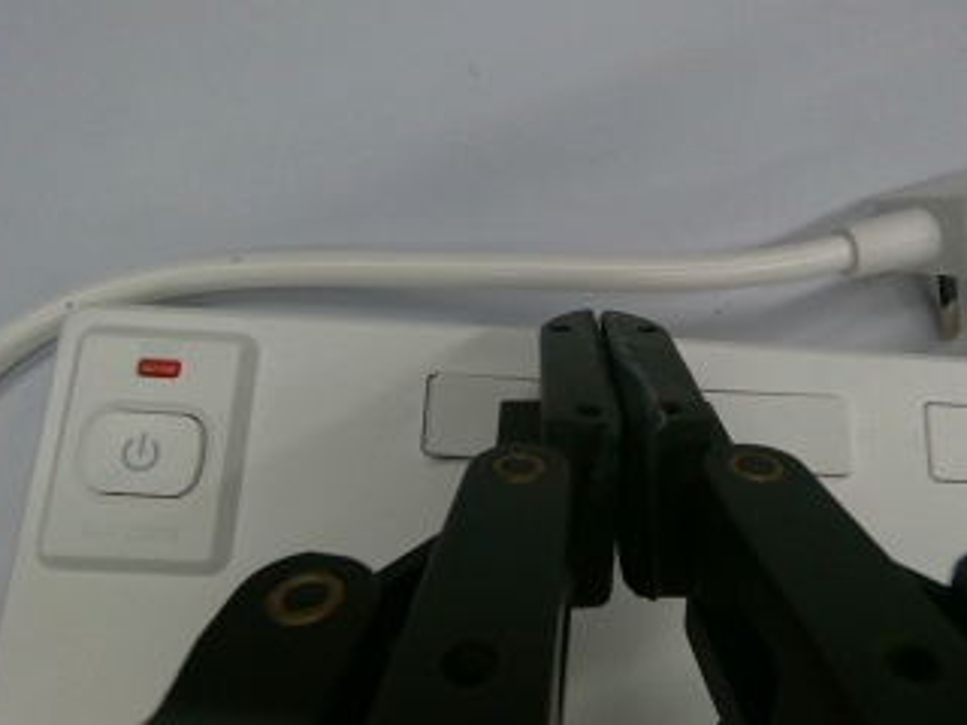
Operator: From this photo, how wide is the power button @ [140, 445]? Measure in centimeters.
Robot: 1.3
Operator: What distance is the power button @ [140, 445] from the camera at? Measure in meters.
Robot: 0.105
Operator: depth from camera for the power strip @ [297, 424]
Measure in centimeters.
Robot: 11.0
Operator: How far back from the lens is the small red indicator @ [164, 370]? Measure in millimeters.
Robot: 108
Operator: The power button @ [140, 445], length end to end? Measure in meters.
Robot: 0.019
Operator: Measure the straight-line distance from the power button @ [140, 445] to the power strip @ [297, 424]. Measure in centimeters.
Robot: 2.4
